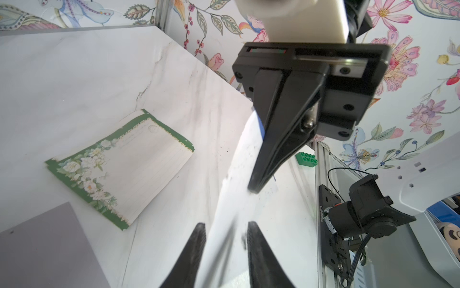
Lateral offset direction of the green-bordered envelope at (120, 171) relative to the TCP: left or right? Going by the photo, left.
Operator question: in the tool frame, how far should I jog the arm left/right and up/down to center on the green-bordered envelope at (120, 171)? Shift 16.3 cm to the left and 6.2 cm down.
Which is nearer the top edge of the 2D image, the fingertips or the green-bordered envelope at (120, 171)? The green-bordered envelope at (120, 171) is closer to the top edge than the fingertips.
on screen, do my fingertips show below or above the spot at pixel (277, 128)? In the 2D image, the fingertips are below the spot at pixel (277, 128).
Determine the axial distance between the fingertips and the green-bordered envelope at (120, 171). About 13.6 cm along the axis.
